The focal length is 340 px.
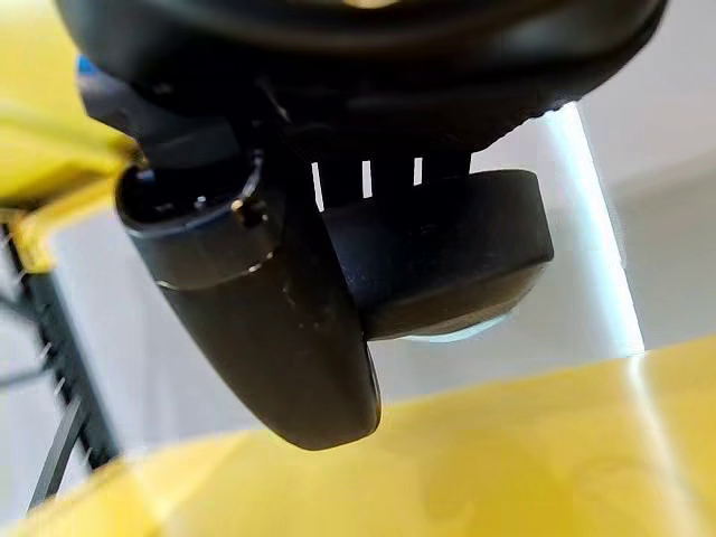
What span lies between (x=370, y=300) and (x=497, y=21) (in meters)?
0.056

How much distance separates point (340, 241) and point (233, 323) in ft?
0.142

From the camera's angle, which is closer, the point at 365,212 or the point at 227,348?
the point at 227,348

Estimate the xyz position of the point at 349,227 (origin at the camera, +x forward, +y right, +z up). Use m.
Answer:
(0.095, -0.002, 0.015)

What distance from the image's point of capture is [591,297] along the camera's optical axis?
0.285 meters

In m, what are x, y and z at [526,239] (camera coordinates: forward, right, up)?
(0.086, 0.043, 0.010)

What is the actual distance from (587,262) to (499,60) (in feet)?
0.962

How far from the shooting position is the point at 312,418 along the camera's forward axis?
69mm

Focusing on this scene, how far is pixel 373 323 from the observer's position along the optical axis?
80 millimetres

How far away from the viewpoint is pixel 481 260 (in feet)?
0.275

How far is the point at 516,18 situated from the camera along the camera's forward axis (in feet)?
0.143

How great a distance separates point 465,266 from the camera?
0.273 feet

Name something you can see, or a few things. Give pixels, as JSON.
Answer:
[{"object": "yellow shelf", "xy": [471, 469]}, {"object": "dark perforated shelf post", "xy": [62, 382]}]

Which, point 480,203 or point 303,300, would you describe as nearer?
point 303,300

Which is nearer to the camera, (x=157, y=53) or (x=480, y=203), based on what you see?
(x=157, y=53)

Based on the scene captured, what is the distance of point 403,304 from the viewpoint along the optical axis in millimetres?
79

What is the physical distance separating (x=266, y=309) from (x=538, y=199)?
0.264 feet

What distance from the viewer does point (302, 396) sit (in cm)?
6.5
